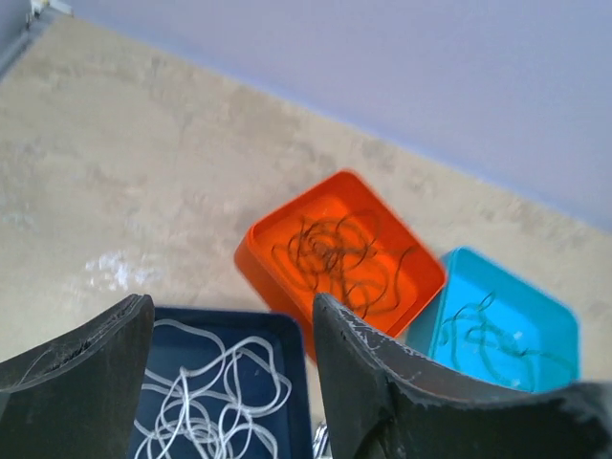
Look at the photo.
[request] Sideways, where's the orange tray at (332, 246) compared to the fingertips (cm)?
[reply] 10.8cm right
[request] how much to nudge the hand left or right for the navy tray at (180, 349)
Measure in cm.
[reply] 6.4cm left
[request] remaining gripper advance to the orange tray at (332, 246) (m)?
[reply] 0.256m
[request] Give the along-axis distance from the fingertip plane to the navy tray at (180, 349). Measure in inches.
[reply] 4.2in
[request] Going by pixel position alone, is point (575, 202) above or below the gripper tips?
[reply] above
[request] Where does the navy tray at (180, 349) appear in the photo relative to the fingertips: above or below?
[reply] below
